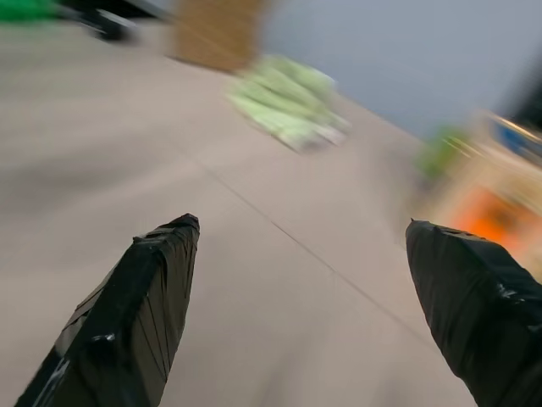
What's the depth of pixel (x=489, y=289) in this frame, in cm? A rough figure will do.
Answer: I'd say 6 cm.
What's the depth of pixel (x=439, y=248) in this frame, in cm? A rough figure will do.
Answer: Approximately 8 cm.
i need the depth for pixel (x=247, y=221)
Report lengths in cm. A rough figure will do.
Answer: About 30 cm.
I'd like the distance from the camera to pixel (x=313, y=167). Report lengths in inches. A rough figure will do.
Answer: Depth: 17 in.
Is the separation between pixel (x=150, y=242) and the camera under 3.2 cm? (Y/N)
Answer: N
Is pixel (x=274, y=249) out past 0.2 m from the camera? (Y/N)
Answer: Y
